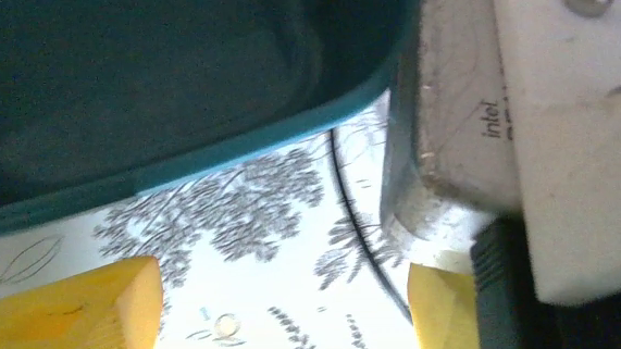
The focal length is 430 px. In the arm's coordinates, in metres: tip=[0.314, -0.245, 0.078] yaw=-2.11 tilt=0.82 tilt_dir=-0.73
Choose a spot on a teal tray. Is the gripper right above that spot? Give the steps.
Teal tray: pixel (144, 22)
Spot straight below the gripper: (250, 275)
Offset right in the picture: about -0.045 m
Offset up in the picture: about 0.094 m
Picture right, in the arm's axes = (cos(yaw), sin(yaw)) = (cos(-2.11), sin(-2.11)) = (-0.513, -0.858)
Picture up, in the arm's axes = (-sin(yaw), cos(yaw)) = (0.858, -0.513)
Move = offset right * picture right + offset up * picture up = -0.045 * (-0.513, -0.858) + 0.094 * (0.858, -0.513) = (0.104, -0.010) m
Goal = tip + move = (0.314, -0.245) + (0.104, -0.010) = (0.418, -0.255) m
Length of the move = sqrt(0.104^2 + (-0.010)^2) = 0.104 m
Lined up (within 0.02 m)? 0.104 >= 0.02, so no
